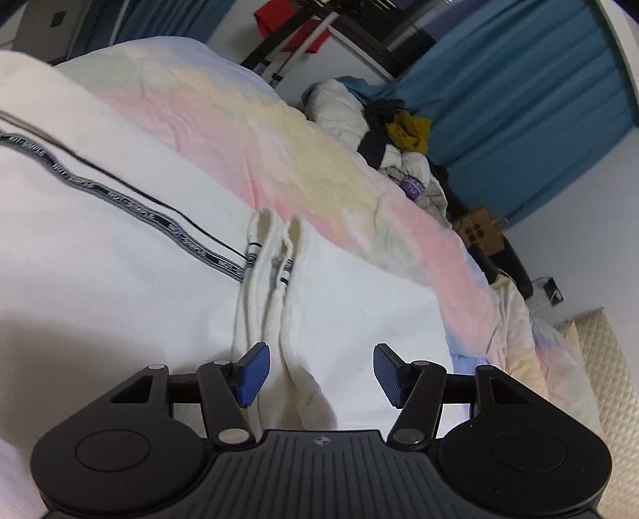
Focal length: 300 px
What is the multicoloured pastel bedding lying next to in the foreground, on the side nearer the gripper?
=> It is next to white fabric, part of which is folded.
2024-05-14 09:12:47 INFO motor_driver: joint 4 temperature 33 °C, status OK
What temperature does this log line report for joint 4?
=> The log line reports 33 °C for joint 4.
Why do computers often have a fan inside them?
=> A fan moves air through the computer to carry heat away from parts such as the processor.
please estimate depth for the point at 199,337
=> Approx. 16.6 centimeters.
How far is the white garment at 120,287 from the pastel quilt at 320,131?
=> Approx. 52.0 centimeters.
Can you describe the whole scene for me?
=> A black gripper with blue-tipped fingers is held over white fabric, part of it folded, on a bed with pastel bedding. Behind the bed there are blue curtains, a pale wall and a pile of clothes or other fabric. The view is tilted, so the room looks slanted.
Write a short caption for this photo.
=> Robot gripper over folded white fabric
How far away from the viewer does the pastel quilt at 320,131 sit?
=> Approx. 55.6 centimeters.
Depth of the white garment at 120,287 from the viewer?
=> Approx. 14.2 centimeters.
